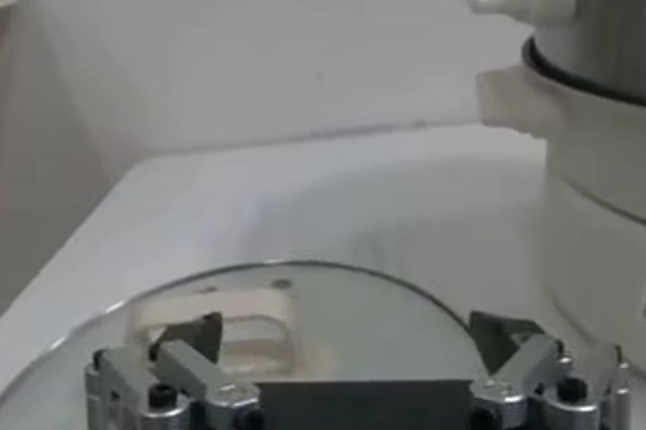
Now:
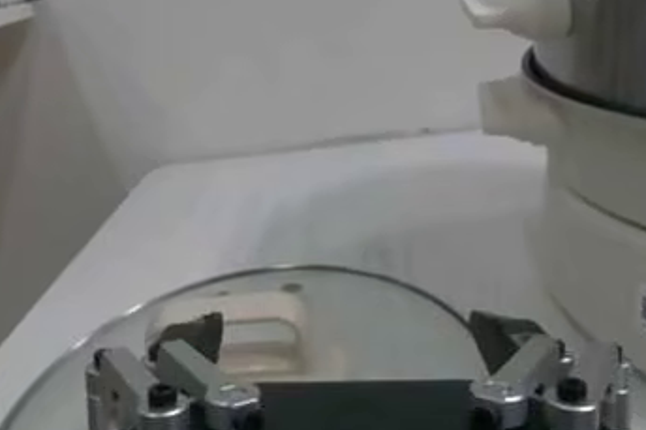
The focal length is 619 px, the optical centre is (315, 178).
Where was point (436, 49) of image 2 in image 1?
[430, 40]
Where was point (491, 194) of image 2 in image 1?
[485, 188]
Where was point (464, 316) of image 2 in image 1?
[462, 315]
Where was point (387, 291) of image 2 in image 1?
[380, 288]
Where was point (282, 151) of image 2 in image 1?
[272, 143]
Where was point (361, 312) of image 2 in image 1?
[353, 309]
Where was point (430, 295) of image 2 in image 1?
[425, 292]
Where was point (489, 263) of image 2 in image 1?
[484, 259]
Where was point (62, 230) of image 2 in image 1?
[47, 223]
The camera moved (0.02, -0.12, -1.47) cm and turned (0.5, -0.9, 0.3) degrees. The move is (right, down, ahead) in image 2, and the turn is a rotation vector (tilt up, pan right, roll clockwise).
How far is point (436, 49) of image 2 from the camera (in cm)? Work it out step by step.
Match in image 1: (430, 40)
Lens distortion: small
With the camera's turn undone = (430, 40) rotated by (-0.5, 0.9, -0.3) degrees = (439, 45)
Shift in y = 45 - 49 = -4 px, too small to triangulate
Depth by eye ~ 67.4 cm
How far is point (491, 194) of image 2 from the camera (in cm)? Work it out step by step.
Match in image 1: (485, 188)
Lens distortion: small
With the camera's turn undone = (485, 188) rotated by (-0.5, 0.9, -0.3) degrees = (496, 193)
Shift in x = 496 - 491 = 5 px, too small to triangulate
Depth by eye ~ 54.6 cm
